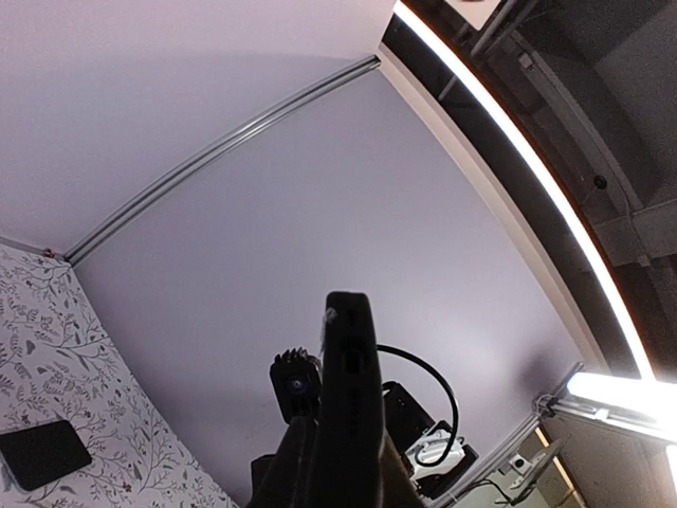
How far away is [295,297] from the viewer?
0.779 metres

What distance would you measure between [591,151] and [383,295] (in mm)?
2056

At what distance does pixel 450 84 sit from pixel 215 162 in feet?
7.089

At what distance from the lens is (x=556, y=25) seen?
1.885 meters

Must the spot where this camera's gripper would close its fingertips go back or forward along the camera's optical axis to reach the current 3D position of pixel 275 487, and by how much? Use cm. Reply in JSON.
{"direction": "back", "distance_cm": 2.9}

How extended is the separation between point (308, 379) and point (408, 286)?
1.995 ft

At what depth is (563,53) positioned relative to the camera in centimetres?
185.2

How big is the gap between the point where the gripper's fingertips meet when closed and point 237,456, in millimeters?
759

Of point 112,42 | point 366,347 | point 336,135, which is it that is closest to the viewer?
point 366,347

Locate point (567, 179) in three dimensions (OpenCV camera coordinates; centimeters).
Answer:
(174.2, -52.5, 229.7)

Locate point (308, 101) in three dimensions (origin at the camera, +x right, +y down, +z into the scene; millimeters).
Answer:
(-68, -373, 857)

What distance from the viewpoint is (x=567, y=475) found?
11.372ft

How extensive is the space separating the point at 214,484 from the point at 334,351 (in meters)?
0.760

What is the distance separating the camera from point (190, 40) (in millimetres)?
455

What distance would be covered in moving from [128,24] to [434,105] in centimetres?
251.6

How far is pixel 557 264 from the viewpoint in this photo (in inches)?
99.24

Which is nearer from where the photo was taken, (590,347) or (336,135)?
(336,135)

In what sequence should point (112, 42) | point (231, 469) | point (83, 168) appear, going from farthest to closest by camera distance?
1. point (231, 469)
2. point (83, 168)
3. point (112, 42)

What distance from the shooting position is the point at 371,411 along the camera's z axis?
2.67 inches

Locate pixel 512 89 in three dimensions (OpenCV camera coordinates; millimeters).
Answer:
(1376, -1243, 2392)

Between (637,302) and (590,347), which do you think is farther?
(590,347)

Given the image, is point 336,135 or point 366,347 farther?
point 336,135

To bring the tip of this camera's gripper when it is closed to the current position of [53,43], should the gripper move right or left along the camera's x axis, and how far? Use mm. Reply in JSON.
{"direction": "left", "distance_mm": 331}

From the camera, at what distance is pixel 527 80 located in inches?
87.64

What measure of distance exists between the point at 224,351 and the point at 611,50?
2.725m

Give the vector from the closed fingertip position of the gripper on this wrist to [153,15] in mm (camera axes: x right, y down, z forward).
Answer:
(-238, -358, 270)

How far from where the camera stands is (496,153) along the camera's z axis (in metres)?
2.573
